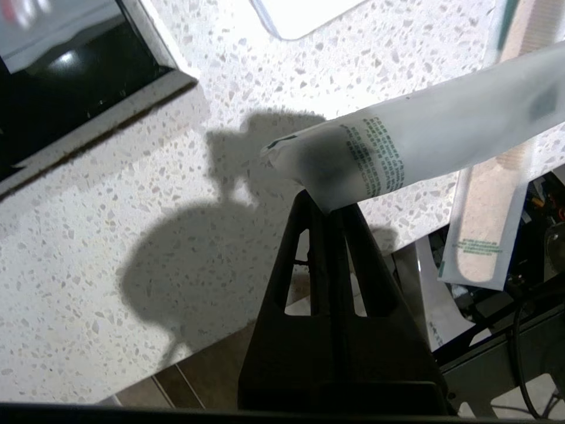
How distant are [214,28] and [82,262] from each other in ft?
0.500

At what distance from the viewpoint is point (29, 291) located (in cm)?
23.1

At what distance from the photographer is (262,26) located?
201 mm

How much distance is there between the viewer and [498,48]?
198 mm

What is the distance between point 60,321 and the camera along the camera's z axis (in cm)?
23.4

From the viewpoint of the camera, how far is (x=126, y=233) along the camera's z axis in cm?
22.2

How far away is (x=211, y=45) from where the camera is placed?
0.203m

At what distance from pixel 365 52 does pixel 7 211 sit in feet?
0.723

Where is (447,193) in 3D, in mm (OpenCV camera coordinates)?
(91, -10, 208)

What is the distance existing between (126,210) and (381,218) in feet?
0.469

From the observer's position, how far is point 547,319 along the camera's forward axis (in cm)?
28.9

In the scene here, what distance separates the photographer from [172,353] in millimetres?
235

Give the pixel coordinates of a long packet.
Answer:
(444, 135)

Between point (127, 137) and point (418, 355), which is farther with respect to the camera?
point (127, 137)

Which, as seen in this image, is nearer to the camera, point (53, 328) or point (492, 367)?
point (53, 328)

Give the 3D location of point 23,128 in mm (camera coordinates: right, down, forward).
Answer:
(-135, -44, 204)

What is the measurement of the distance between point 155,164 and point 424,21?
0.164 metres

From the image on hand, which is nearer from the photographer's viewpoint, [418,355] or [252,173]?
[418,355]
